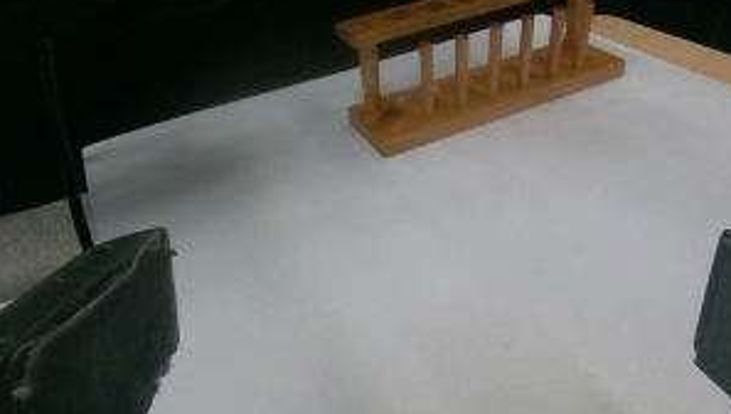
Do you think point (x=294, y=338) or point (x=456, y=158) is closer to the camera?

Point (x=294, y=338).

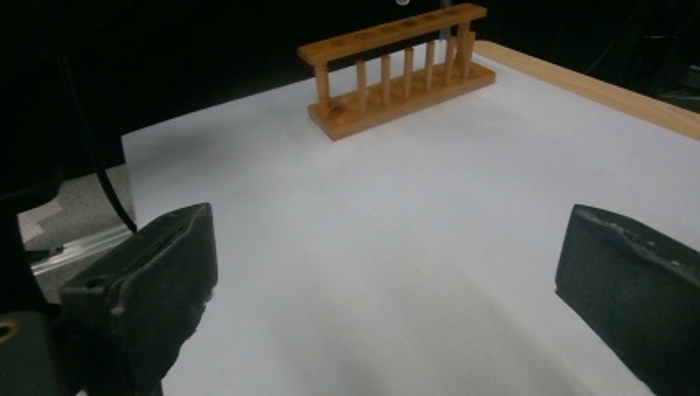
Do you think point (x=451, y=350) or point (x=570, y=162) is closer to the camera?

Point (x=451, y=350).

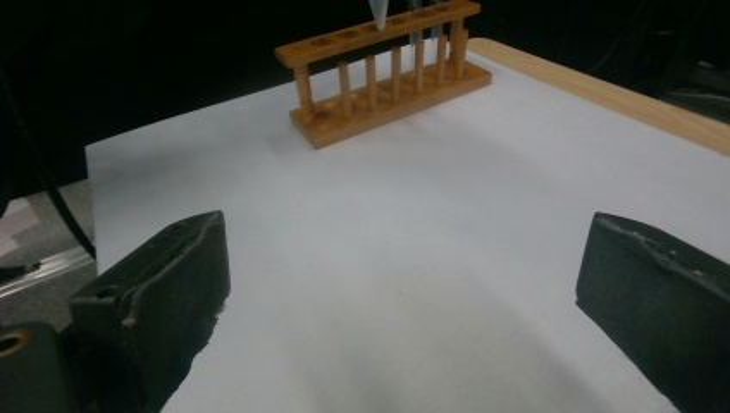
Do you think point (x=288, y=327) or point (x=150, y=351) is closer to the camera?

Point (x=150, y=351).

